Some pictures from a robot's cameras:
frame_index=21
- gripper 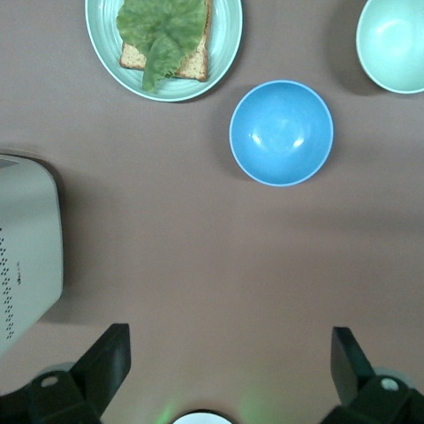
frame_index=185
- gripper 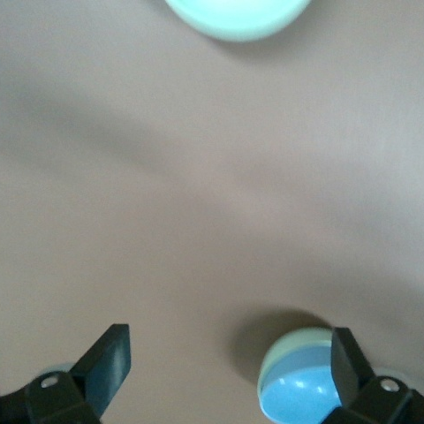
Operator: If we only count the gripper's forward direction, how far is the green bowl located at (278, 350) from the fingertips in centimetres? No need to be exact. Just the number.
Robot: 22
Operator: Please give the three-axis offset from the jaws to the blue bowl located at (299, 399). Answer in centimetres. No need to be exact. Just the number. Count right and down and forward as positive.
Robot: +7, +19, +24
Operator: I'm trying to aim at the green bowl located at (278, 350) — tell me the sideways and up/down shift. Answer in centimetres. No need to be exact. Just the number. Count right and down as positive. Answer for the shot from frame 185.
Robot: +4, +11
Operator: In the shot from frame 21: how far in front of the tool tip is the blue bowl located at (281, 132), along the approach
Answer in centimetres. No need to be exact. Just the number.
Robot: 34
